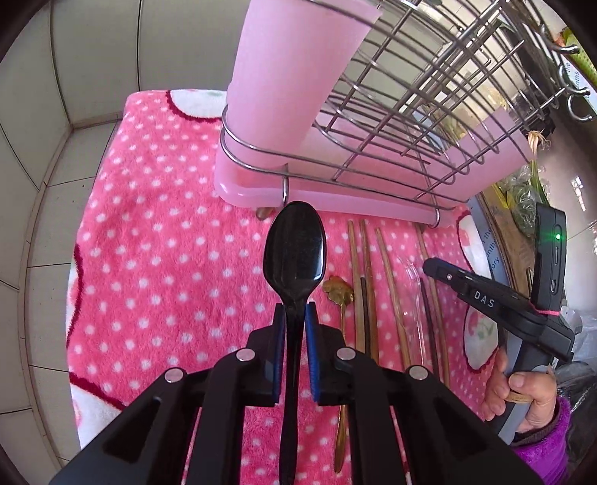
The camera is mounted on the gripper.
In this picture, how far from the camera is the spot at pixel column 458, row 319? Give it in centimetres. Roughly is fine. About 23 centimetres.
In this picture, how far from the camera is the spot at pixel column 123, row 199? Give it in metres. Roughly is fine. About 0.15 metres.
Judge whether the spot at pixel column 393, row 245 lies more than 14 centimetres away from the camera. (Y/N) Y.
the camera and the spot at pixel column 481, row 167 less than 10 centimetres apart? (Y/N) N.
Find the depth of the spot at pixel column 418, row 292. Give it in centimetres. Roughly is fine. About 22 centimetres.
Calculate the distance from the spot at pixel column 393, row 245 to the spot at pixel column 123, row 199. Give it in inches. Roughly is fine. About 10 inches.
